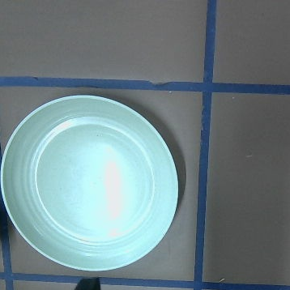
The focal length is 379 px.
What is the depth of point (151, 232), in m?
0.432
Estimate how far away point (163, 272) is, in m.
0.464
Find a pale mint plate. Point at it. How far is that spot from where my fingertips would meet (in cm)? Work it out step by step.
Where the fingertips would meet: pixel (214, 285), depth ≈ 15.9 cm
Pale mint plate: pixel (90, 181), depth ≈ 43.2 cm
Forward = object depth - fingertip depth = 43.2 - 15.9 = 27.3 cm
Right of the fingertips ≈ -12.2 cm
Down from the fingertips ≈ -5.2 cm
Straight-line distance = √(forward² + right² + down²) = √(27.3² + (-12.2)² + (-5.2)²) = 30.4 cm
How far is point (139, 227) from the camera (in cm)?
43.7
